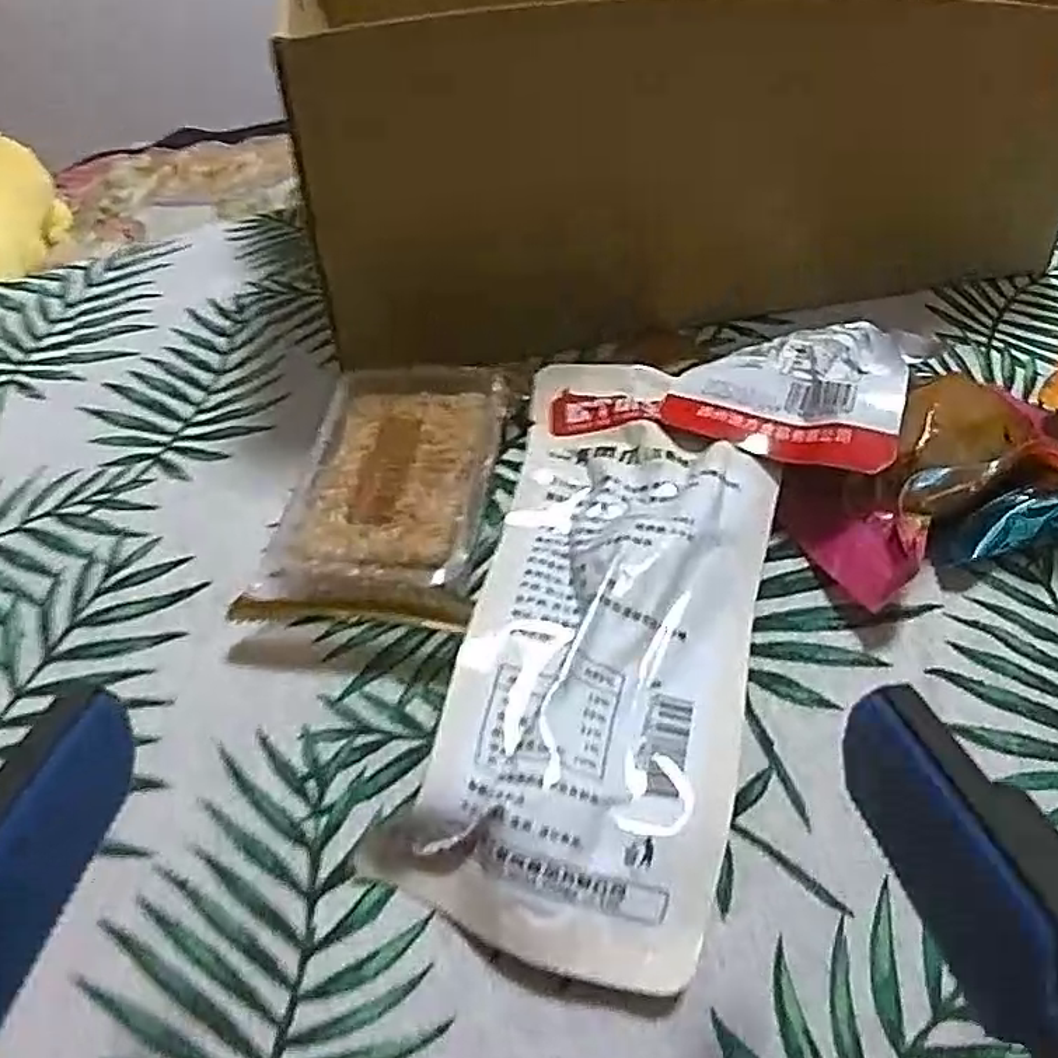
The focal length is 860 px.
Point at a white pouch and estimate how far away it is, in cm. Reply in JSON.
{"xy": [599, 677], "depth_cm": 18.1}
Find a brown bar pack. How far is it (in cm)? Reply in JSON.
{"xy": [393, 481], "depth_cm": 23.1}
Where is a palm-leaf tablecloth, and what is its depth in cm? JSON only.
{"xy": [245, 929], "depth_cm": 15.8}
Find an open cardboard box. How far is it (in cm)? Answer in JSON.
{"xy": [683, 173], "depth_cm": 26.4}
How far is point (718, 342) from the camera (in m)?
0.301
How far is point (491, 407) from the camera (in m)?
0.250
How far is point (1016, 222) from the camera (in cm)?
30.0
